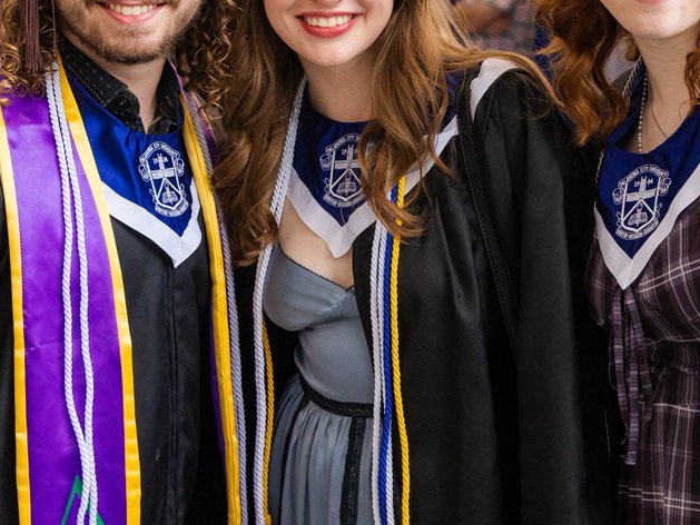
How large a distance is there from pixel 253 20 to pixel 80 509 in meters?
0.80

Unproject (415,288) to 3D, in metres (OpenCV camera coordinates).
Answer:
(0.09, 0.04, 1.80)

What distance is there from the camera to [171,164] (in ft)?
6.33

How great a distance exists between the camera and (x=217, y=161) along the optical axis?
6.73ft

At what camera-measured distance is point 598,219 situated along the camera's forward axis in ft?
6.02

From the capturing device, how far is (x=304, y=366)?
6.49 ft

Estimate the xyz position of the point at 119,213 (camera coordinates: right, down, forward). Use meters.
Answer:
(-0.32, -0.07, 1.81)

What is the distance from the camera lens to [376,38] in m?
1.94

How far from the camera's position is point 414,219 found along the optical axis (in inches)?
71.5

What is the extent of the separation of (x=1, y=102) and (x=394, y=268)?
0.59 meters

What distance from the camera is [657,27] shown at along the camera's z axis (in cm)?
168

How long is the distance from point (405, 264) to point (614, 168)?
13.1 inches

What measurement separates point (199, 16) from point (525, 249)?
68cm

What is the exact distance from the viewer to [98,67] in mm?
1880

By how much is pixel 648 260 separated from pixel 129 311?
0.72m

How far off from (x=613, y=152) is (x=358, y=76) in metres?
0.42

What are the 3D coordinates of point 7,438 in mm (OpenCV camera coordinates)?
(-455, 233, 1737)

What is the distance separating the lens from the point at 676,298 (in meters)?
1.68
